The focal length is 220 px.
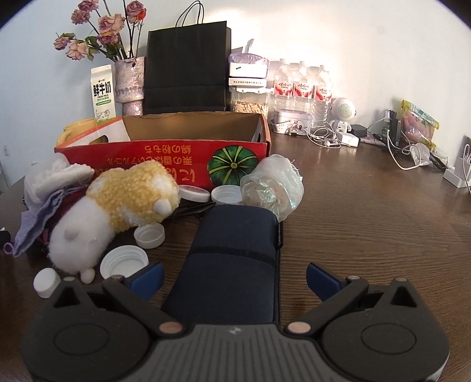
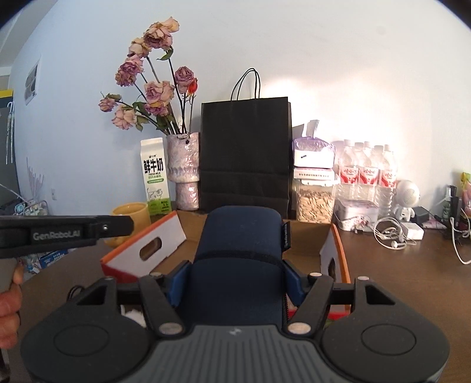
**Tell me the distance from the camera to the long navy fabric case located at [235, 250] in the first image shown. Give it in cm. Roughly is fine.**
15 cm

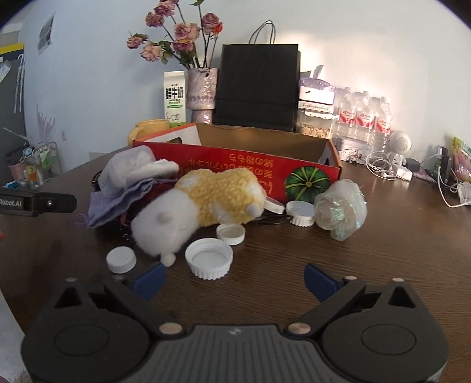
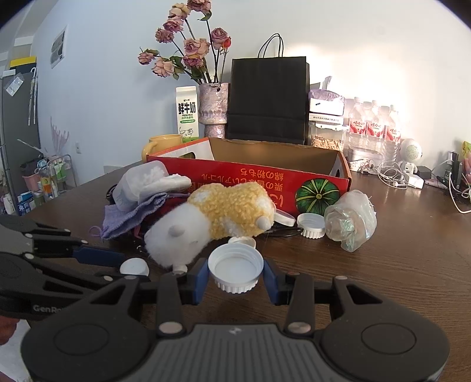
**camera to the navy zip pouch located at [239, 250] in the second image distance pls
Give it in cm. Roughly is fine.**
13 cm

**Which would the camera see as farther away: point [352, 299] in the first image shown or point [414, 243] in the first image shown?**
point [414, 243] in the first image shown

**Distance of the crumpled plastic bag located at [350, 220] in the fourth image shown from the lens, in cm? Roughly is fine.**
22 cm

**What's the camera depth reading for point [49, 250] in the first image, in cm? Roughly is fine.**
14 cm

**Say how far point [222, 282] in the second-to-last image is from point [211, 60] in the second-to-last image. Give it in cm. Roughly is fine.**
76 cm

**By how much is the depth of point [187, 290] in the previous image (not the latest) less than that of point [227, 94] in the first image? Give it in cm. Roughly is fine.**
39 cm

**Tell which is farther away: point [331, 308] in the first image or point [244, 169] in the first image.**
point [244, 169] in the first image

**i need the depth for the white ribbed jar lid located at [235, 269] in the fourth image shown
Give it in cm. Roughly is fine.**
13 cm

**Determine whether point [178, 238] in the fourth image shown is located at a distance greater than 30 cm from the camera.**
no

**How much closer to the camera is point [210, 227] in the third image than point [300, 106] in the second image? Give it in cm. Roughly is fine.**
32 cm

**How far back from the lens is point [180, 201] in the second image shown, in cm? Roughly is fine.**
69 cm

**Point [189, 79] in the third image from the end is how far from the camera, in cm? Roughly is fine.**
47 cm

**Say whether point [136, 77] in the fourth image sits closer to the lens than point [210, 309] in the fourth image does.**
no

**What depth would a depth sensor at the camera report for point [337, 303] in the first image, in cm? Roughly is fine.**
7 cm

